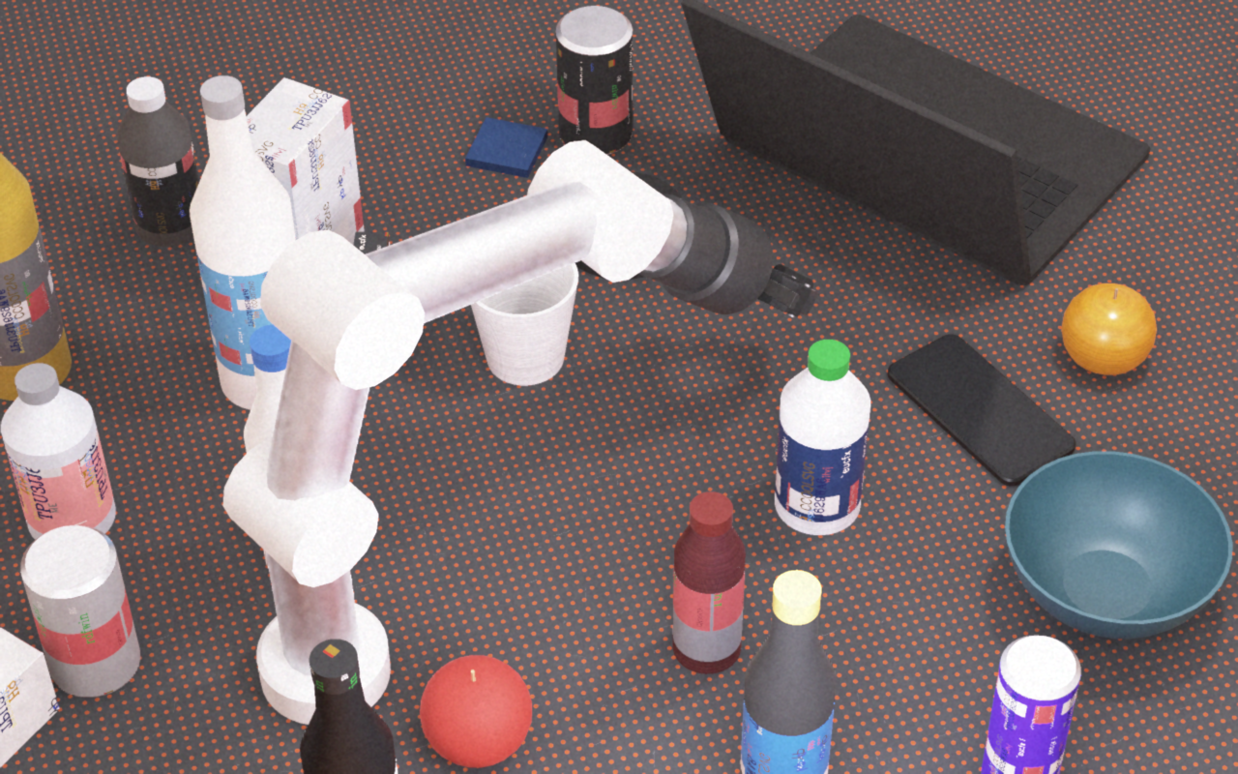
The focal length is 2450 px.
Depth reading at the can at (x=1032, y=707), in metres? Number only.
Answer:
1.61
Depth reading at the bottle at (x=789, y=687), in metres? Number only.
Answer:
1.57
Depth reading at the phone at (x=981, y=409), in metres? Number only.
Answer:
1.94
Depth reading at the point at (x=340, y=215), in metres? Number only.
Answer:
2.04
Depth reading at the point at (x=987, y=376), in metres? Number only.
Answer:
1.97
